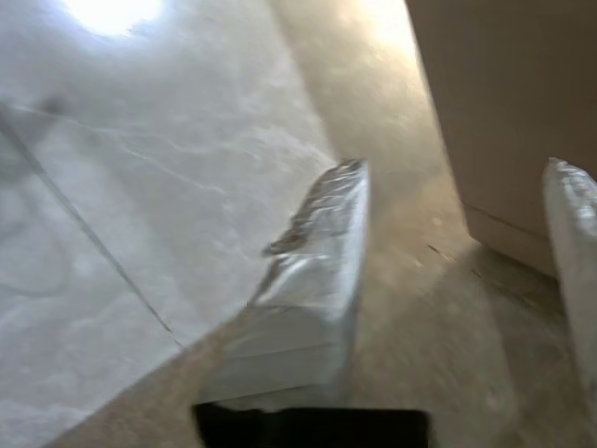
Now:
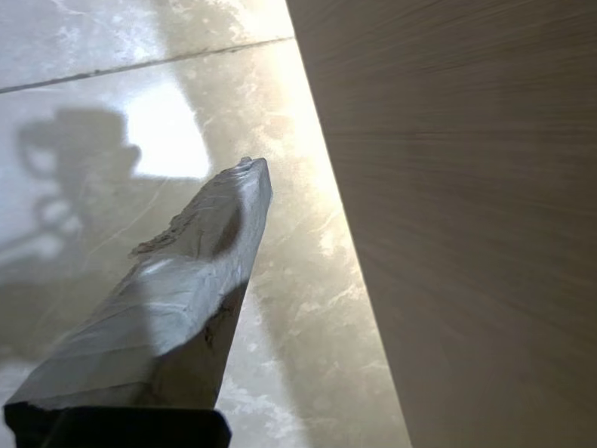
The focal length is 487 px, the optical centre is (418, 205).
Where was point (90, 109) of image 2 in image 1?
out of view
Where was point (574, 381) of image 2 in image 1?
out of view
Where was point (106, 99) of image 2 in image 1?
out of view
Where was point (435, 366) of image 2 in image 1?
[460, 31]
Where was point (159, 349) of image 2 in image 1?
on the gripper
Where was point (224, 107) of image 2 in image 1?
out of view
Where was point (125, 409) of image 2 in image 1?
on the gripper
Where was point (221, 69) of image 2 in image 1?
out of view
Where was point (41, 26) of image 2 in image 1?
out of view
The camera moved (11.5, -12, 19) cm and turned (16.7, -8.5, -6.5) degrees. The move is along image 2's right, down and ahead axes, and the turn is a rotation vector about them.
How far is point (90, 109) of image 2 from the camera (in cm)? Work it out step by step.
Same point in image 1: out of view, so can't triangulate
Depth: about 48.5 cm
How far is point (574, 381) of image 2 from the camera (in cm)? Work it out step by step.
Same point in image 1: out of view, so can't triangulate
Depth: about 18.0 cm
